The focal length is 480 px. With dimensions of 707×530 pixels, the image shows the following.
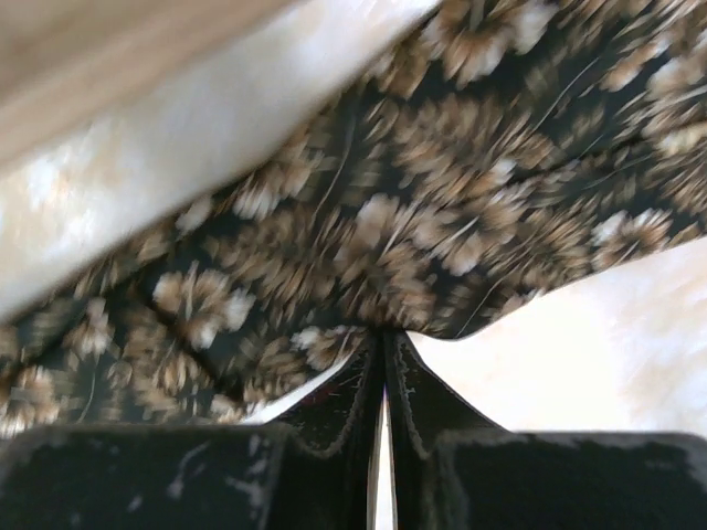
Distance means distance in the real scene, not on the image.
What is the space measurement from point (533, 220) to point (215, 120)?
0.09m

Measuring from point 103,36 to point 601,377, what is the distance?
7.10 inches

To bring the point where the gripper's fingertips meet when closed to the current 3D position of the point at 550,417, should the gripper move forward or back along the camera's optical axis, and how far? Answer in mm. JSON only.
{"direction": "forward", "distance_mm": 28}

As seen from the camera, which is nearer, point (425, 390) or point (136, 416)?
point (425, 390)

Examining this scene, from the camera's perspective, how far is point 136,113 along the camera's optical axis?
0.366 feet

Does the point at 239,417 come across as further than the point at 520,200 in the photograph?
Yes

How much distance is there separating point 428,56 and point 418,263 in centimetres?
5.5

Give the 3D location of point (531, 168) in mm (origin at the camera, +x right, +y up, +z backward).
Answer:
(48, 26, -125)

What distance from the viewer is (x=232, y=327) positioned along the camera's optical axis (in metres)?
0.14

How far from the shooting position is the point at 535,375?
0.17m

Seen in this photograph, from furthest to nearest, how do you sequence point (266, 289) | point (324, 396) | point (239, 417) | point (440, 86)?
point (239, 417) > point (266, 289) > point (440, 86) > point (324, 396)

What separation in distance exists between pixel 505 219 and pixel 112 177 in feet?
0.33

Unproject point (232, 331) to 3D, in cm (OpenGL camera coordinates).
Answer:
(-3.5, -2.0, -14.3)

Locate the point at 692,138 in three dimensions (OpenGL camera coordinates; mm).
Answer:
(94, 35, -124)

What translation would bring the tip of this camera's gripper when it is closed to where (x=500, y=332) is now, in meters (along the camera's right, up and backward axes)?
(0.039, -0.001, -0.005)

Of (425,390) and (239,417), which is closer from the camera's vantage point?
(425,390)

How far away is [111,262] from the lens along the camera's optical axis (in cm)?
13.0

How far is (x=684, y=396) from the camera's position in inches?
7.05

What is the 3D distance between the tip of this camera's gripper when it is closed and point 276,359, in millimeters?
33

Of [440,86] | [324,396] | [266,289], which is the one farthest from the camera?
[266,289]

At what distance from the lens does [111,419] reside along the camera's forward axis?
0.15 m

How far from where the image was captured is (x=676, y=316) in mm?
157

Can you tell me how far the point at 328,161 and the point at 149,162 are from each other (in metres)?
0.04

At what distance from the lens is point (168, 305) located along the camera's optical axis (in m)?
0.14

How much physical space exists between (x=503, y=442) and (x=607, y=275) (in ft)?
0.44

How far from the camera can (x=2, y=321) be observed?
13.6 centimetres

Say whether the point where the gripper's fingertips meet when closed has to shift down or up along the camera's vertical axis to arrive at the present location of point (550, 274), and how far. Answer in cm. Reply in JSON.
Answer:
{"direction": "up", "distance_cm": 1.9}
